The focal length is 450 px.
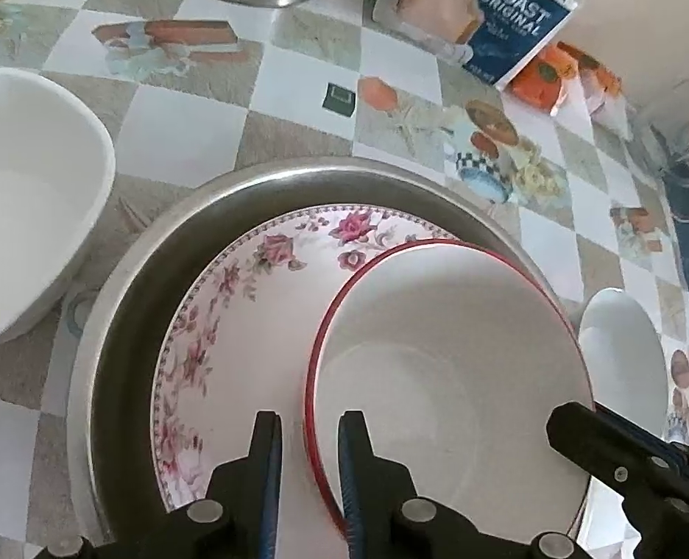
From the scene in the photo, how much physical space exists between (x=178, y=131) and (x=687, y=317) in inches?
20.44

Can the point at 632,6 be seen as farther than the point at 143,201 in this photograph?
Yes

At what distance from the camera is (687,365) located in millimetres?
374

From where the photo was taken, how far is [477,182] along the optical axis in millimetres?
308

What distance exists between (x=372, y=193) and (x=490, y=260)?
0.228 feet

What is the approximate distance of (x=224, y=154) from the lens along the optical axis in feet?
0.772

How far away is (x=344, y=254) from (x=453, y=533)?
146mm

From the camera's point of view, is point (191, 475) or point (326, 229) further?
point (326, 229)

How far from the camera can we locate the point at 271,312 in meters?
0.185

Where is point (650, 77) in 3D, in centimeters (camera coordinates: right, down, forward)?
(41.8, -27.8, 46.4)

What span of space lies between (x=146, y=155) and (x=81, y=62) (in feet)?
0.282

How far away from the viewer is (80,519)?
0.338 ft

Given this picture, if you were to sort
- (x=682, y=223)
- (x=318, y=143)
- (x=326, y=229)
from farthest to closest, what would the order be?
(x=682, y=223), (x=318, y=143), (x=326, y=229)

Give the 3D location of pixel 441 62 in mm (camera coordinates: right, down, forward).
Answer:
(83, -182, 343)

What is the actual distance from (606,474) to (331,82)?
10.69 inches

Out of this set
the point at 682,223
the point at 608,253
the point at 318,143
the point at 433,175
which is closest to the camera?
the point at 318,143

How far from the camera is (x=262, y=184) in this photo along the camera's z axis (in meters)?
0.179

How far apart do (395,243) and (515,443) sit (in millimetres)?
104

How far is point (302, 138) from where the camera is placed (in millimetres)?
259

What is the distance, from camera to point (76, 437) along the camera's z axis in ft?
0.369

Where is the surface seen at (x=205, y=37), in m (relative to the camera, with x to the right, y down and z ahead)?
(-0.088, -0.163, 0.259)

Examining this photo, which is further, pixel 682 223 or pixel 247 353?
pixel 682 223

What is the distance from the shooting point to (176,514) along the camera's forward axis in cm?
7.1
